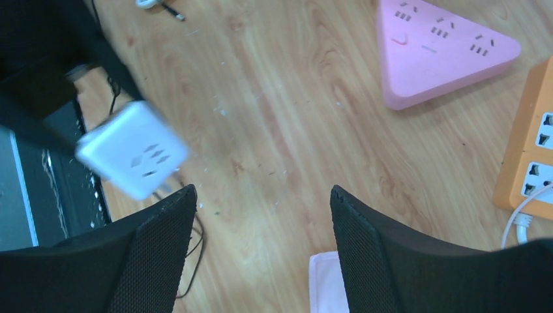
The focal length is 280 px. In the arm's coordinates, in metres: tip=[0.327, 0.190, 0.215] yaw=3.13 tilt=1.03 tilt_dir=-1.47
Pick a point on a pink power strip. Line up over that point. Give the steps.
Pink power strip: at (442, 52)
Going straight down, the gripper lands at: (300, 195)
Error right in the image ≈ 0.153 m
Error up in the image ≈ 0.145 m
Image right, in the arm's axes = (cos(yaw), sin(yaw)) = (cos(3.13), sin(3.13)) = (-1.000, 0.012)
Image up, in the arm's axes = (-sin(yaw), cos(yaw)) = (-0.012, -1.000)
Move = error right × image right + error up × image up = 0.153 × (-1.000, 0.012) + 0.145 × (-0.012, -1.000) = (-0.155, -0.143) m
Target = tip + move = (0.327, 0.190) + (-0.155, -0.143) = (0.172, 0.047) m
Distance to move = √((-0.155)² + (-0.143)²) = 0.211 m
Lined up before the move (within 0.02 m)? 0.211 ≥ 0.02, so no
